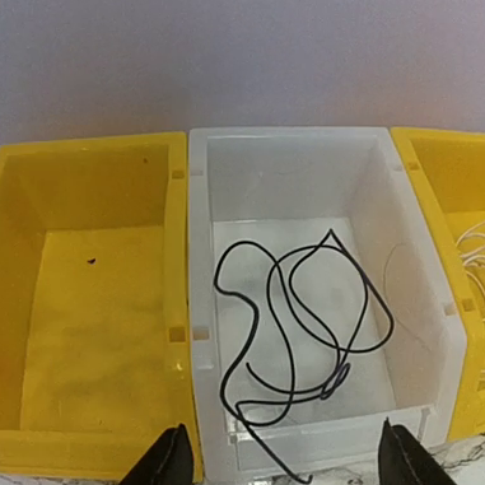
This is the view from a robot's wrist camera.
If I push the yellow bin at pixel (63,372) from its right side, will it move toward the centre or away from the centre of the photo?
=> away from the centre
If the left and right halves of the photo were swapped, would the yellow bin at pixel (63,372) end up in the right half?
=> yes
